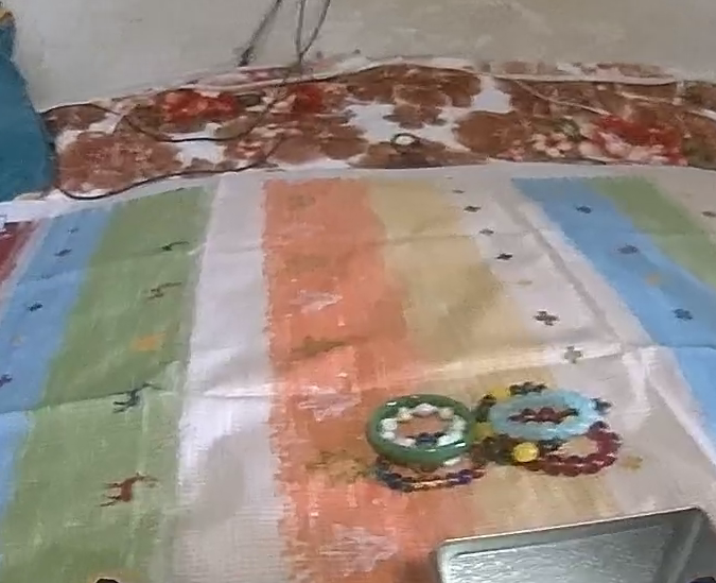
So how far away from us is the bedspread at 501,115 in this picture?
38.6 inches
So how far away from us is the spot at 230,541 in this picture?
13.6 inches
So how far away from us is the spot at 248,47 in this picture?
41.9 inches
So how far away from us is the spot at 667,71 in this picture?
43.7 inches
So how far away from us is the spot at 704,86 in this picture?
42.9 inches
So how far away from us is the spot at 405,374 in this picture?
18.9 inches
